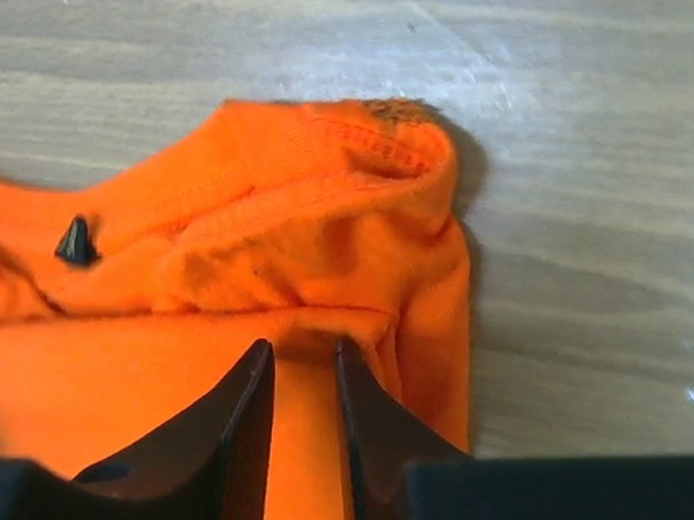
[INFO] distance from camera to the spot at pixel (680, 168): 12 cm
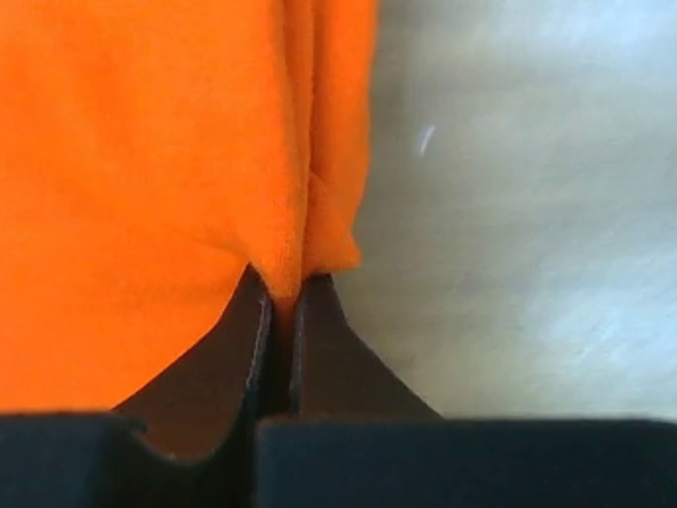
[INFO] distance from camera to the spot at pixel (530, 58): 17 cm
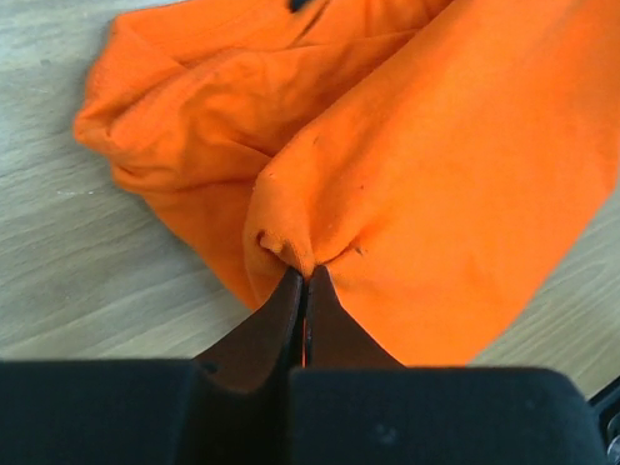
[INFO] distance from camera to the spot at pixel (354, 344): 9 cm
